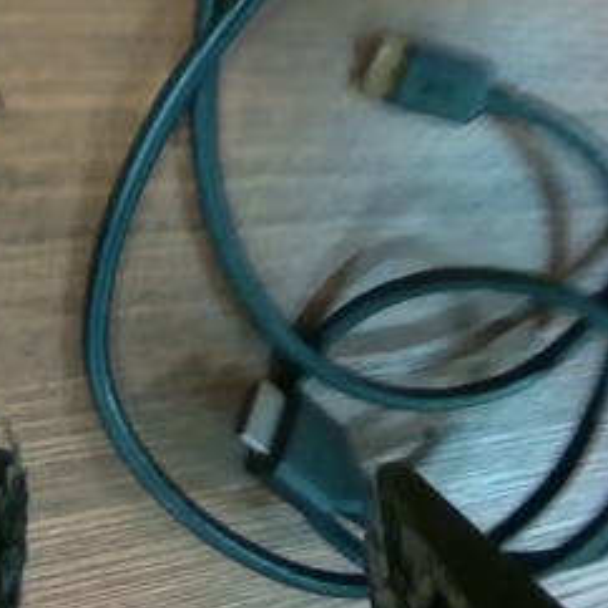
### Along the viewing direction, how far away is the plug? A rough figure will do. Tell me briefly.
It's 7 inches away.

